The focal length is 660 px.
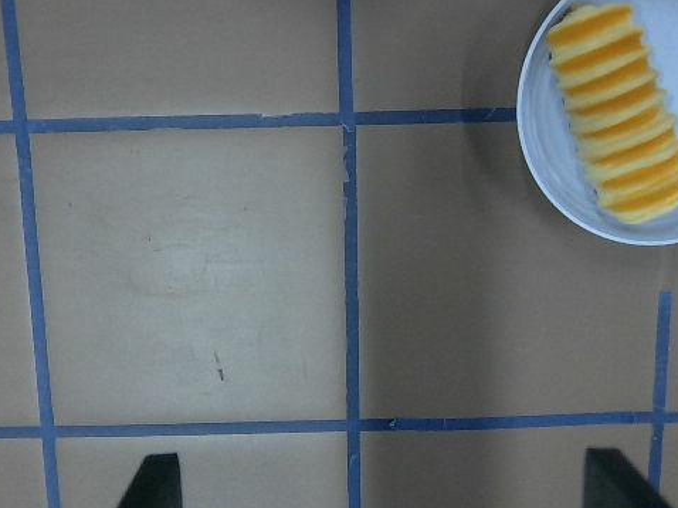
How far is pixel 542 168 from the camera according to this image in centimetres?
46.9

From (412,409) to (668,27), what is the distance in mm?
340

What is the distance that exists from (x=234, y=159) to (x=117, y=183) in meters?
0.089

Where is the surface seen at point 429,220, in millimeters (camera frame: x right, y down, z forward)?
(68, -25, 494)

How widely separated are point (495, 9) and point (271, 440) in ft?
1.204

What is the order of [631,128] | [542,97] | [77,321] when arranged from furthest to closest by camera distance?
[77,321] → [542,97] → [631,128]

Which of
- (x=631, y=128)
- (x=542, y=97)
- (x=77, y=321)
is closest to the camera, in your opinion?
(x=631, y=128)

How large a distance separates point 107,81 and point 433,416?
1.161 feet

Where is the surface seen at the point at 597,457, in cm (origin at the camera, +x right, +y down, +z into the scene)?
(5.5, 4.3, 14.2)

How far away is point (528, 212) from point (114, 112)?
315mm

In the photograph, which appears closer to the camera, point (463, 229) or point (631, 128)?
point (631, 128)

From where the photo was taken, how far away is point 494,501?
54.1 centimetres

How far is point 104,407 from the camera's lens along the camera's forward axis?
20.39 inches

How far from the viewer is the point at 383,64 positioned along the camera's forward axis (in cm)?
47.0

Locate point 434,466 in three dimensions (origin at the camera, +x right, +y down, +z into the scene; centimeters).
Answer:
(7.6, 16.9, 53.4)

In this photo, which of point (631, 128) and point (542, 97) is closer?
point (631, 128)

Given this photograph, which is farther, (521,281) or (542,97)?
(521,281)

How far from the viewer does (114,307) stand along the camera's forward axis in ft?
1.647

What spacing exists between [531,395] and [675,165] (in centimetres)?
20.2

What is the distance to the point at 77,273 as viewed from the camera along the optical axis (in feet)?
1.627

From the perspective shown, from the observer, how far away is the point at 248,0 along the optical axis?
45.8 cm

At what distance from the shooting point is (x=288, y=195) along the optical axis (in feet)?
1.599

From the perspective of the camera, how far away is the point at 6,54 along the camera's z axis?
46.2 cm
